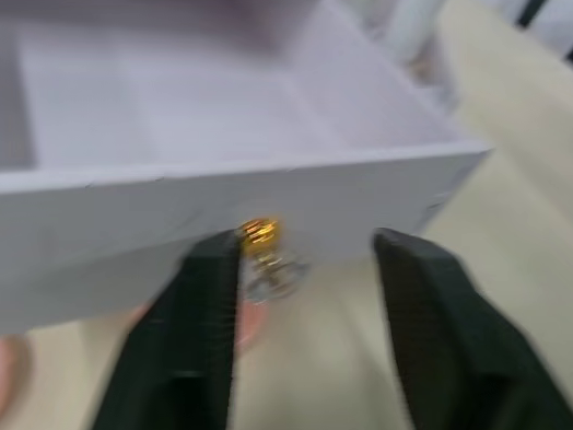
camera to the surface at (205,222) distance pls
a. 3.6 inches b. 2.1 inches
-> a
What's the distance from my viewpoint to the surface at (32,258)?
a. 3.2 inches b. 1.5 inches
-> a
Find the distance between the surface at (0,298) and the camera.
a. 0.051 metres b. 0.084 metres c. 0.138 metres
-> b
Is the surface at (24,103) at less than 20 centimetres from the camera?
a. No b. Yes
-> b
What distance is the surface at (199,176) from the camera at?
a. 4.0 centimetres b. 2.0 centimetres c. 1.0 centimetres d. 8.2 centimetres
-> d
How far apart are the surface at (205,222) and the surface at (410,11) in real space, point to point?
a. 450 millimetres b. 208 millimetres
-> b
